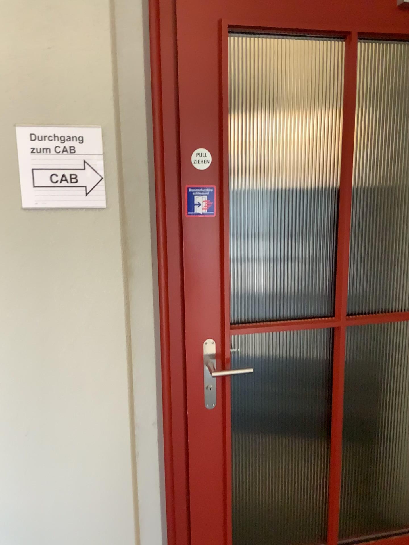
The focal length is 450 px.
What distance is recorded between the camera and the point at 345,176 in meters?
1.43

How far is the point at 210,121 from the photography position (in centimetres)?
130

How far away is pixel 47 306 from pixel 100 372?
0.25 meters

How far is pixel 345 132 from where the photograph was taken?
138 centimetres

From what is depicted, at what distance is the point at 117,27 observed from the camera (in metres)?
1.14

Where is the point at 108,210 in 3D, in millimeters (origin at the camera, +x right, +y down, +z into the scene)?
(-262, -154, 1246)

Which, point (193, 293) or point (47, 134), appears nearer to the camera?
point (47, 134)

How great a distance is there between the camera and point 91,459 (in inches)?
53.3

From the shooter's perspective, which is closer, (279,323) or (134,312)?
(134,312)

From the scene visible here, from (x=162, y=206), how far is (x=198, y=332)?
0.40m

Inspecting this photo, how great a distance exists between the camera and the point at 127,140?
117cm

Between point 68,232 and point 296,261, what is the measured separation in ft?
10.4

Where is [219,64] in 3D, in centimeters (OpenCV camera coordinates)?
(4, -57, 127)

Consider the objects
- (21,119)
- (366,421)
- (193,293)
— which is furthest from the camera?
(366,421)

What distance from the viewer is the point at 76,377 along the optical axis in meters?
1.31

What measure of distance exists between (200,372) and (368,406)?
3.72ft

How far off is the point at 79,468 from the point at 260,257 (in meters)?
3.08

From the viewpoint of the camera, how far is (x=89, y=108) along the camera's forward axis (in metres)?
1.19

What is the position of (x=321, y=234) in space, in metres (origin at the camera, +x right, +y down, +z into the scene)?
(1.12, -0.31, 4.28)

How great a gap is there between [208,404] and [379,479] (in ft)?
3.81

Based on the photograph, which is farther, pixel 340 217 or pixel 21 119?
pixel 340 217

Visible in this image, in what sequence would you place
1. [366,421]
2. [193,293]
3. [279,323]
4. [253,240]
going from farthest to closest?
[253,240]
[366,421]
[279,323]
[193,293]

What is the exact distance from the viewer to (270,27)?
1276 millimetres
